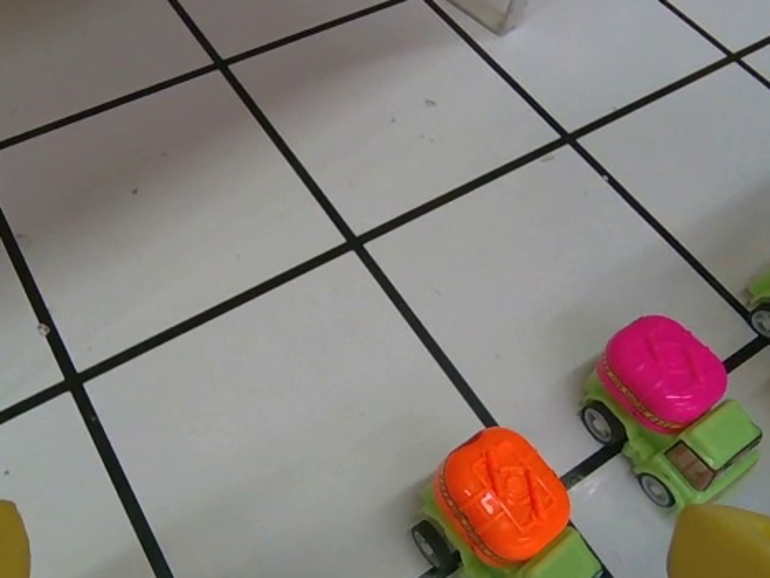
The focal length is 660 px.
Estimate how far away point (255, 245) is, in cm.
22.2
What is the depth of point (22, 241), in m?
0.217
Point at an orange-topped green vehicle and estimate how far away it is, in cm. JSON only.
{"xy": [494, 524], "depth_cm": 14.7}
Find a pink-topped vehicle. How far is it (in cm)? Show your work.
Pixel: (656, 388)
Edge pixels: (608, 344), (733, 483)
Apparent size = √((733 − 608)² + (483 − 344)²) = 187 px
True size ≈ 4.9 cm
Distance from the camera = focal length × true size / apparent size = 660 × 4.9 / 187 = 17.3 cm
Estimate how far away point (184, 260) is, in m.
0.217
